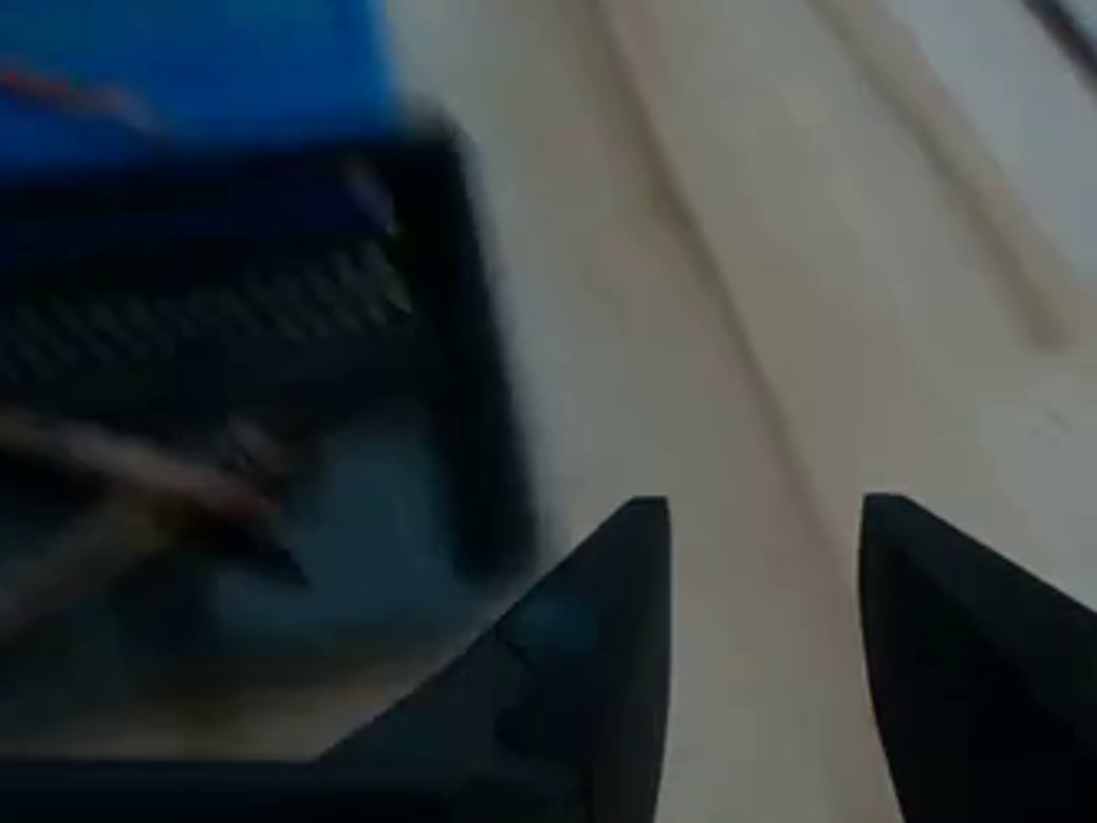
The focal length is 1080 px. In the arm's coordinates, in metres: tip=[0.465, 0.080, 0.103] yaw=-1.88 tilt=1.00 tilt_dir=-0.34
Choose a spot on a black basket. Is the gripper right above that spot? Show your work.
Black basket: at (193, 289)
Spot straight below the gripper: (687, 814)
Offset right in the picture ≈ -0.111 m
Offset up in the picture ≈ 0.104 m
Picture right, in the arm's axes = (cos(yaw), sin(yaw)) = (cos(-1.88), sin(-1.88)) = (-0.304, -0.953)
Picture up, in the arm's axes = (-sin(yaw), cos(yaw)) = (0.953, -0.304)
Move = offset right * picture right + offset up * picture up = -0.111 * (-0.304, -0.953) + 0.104 * (0.953, -0.304) = (0.133, 0.074) m
New position = tip + move = (0.465, 0.080) + (0.133, 0.074) = (0.598, 0.154) m
Length of the move = sqrt(0.133^2 + 0.074^2) = 0.152 m
Lined up (within 0.02 m)? 0.152 >= 0.02, so no
